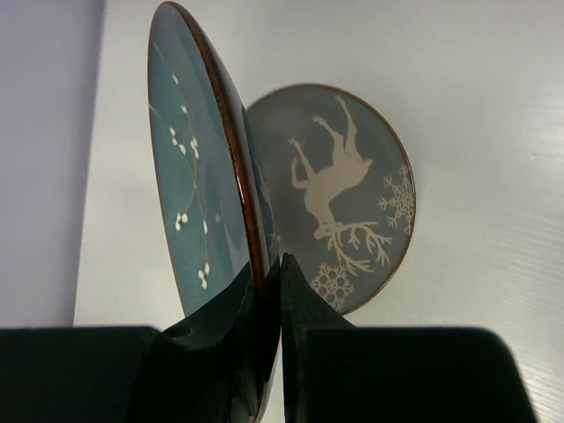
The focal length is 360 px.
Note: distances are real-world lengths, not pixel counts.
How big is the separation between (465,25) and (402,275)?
196 millimetres

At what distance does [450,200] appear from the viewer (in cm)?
26.8

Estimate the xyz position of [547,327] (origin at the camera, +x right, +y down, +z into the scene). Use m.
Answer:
(0.180, 0.079, 0.236)

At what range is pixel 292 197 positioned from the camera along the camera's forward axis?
334 mm

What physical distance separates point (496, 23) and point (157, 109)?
0.245m

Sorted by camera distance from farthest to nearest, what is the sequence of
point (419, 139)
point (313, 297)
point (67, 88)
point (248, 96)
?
point (67, 88), point (248, 96), point (419, 139), point (313, 297)

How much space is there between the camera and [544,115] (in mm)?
236

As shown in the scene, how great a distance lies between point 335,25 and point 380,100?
0.084 metres

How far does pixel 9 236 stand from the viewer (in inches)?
19.79

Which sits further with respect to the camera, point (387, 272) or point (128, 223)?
point (128, 223)

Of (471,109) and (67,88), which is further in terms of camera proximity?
(67,88)

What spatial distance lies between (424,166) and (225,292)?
0.226m

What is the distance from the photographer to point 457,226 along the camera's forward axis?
0.872 feet

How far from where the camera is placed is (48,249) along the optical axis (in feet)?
1.803

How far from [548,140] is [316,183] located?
0.564ft

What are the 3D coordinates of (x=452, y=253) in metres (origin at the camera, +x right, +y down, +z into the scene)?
(0.130, 0.032, 0.268)

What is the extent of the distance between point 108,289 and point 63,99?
0.282 m

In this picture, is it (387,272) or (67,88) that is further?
(67,88)

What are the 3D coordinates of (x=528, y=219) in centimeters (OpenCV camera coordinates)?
(17.0, 0.6, 24.2)

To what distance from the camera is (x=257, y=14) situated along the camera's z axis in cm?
36.5

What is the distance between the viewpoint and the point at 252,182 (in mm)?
111

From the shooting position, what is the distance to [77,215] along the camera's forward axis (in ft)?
1.881

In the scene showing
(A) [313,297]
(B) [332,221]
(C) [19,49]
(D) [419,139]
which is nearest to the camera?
(A) [313,297]
